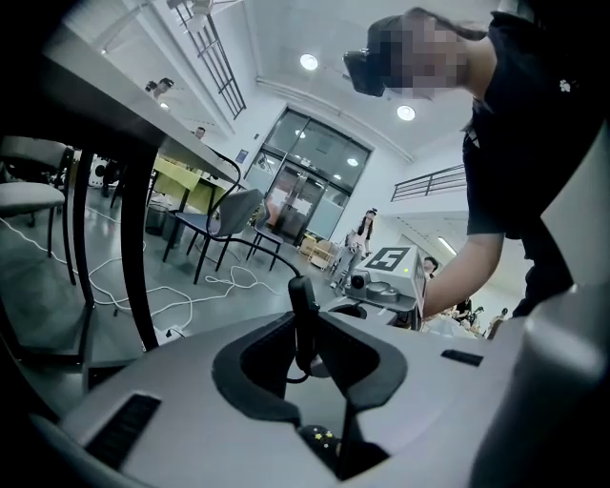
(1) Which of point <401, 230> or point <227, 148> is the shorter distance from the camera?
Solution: point <227, 148>
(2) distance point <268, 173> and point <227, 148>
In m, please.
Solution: approximately 1.62 meters
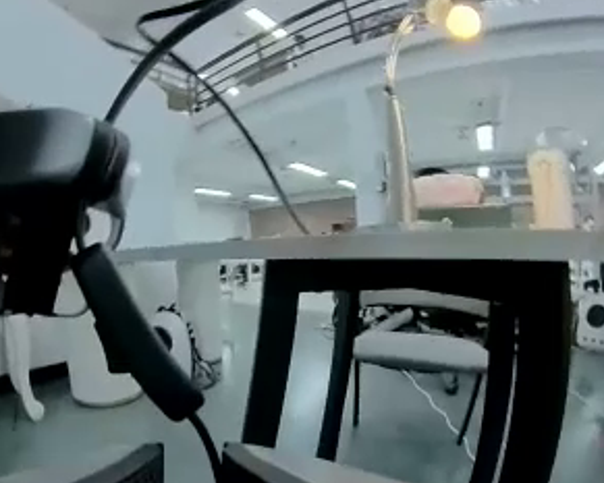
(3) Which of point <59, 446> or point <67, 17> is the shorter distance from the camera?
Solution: point <59, 446>
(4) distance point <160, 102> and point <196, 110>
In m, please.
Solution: approximately 2.81 meters
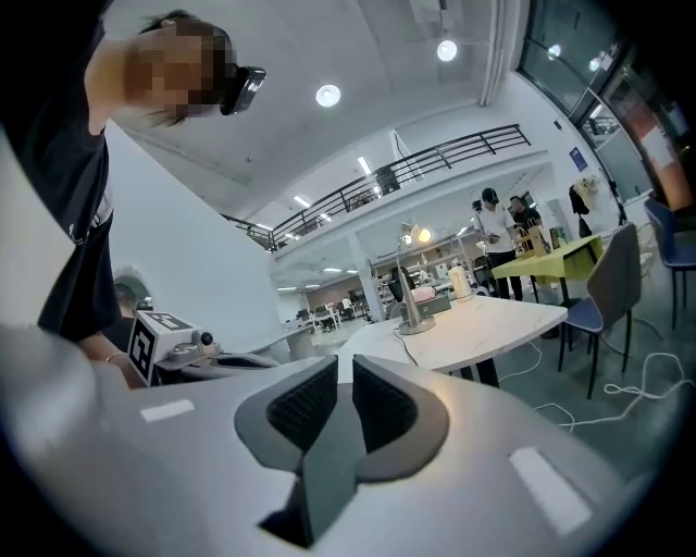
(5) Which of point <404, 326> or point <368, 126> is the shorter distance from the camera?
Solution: point <404, 326>
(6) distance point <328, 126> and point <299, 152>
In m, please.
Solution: approximately 1.13 meters
